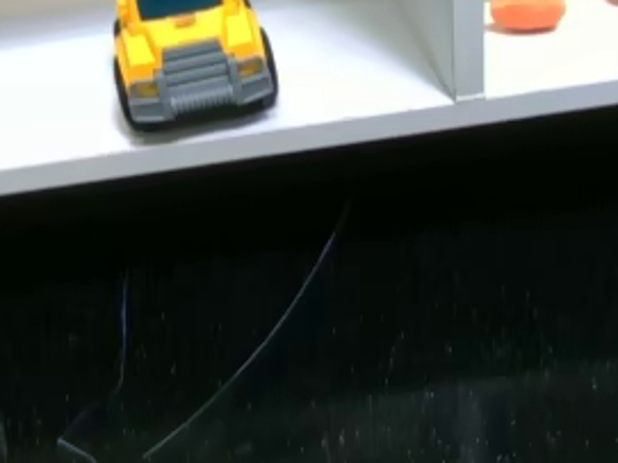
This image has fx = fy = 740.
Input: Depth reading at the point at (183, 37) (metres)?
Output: roughly 0.284m
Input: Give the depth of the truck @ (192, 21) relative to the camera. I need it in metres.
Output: roughly 0.286m
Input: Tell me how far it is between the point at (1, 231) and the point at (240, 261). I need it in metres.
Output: roughly 0.158m
